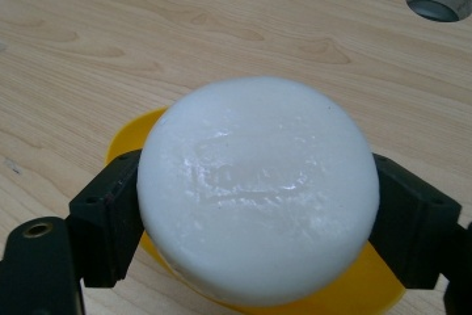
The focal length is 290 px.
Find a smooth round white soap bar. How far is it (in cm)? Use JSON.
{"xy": [257, 187], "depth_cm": 7.2}
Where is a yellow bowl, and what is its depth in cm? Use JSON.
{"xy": [367, 290], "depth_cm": 9.9}
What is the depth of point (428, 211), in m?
0.067
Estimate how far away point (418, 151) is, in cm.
17.5
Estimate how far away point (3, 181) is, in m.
0.187
